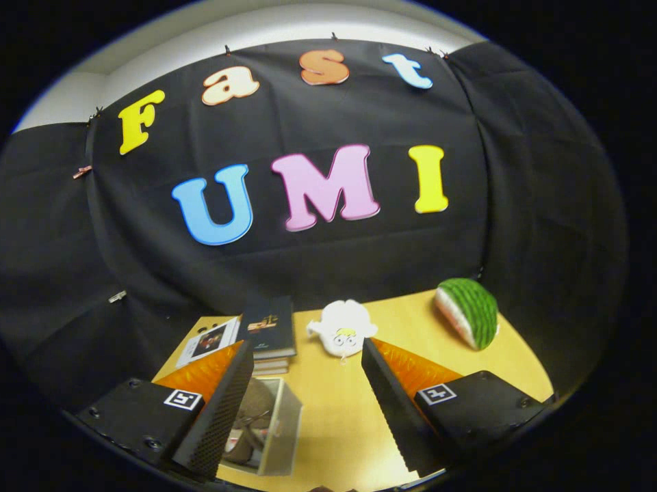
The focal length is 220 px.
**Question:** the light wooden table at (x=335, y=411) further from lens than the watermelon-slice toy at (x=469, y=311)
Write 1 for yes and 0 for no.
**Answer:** 0

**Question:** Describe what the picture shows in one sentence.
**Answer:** A fisheye view shows a two-fingered gripper over a light wooden table with books, a bin and soft toys, in front of a black curtain with colorful letters spelling "Fast UMI".

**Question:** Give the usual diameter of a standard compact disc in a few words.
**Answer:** About 12 centimeters

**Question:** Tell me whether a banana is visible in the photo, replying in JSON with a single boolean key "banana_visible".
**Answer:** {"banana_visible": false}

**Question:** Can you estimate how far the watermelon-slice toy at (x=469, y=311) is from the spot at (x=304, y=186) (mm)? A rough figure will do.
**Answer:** 691 millimeters

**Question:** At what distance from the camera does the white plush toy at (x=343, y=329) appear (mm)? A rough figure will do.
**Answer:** 565 millimeters

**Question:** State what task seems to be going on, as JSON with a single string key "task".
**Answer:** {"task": "using a gripper to pick up or sort soft toys on a table"}

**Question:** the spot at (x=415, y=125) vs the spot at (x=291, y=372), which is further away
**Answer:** the spot at (x=415, y=125)

